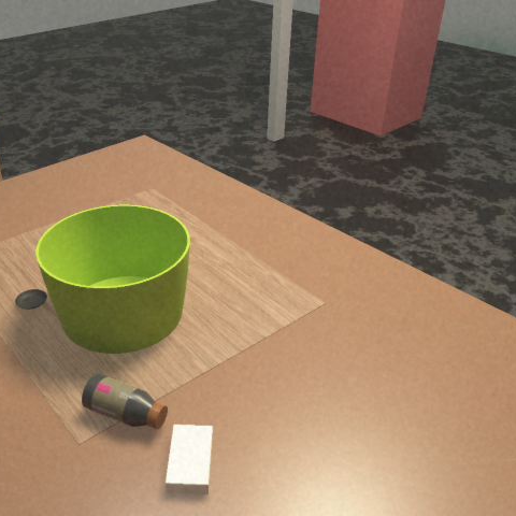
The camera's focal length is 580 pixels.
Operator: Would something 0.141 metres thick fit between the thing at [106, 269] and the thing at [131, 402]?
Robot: Nope.
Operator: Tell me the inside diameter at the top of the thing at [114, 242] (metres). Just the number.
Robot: 0.215
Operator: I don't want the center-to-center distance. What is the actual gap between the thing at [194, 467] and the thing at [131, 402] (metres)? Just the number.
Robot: 0.016
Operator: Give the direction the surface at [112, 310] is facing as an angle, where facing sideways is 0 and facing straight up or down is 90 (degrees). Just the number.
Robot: 6
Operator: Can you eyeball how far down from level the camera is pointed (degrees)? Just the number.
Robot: 34
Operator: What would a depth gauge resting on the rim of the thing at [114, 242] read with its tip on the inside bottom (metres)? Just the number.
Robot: 0.130
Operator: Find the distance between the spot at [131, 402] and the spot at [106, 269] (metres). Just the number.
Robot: 0.325
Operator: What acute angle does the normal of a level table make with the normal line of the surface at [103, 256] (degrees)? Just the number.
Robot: 82
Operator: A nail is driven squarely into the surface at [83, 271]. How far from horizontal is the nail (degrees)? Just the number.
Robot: 8
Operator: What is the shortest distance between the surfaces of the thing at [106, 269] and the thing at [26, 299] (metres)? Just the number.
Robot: 0.030
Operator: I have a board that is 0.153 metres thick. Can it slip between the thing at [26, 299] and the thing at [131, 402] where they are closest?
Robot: Yep.
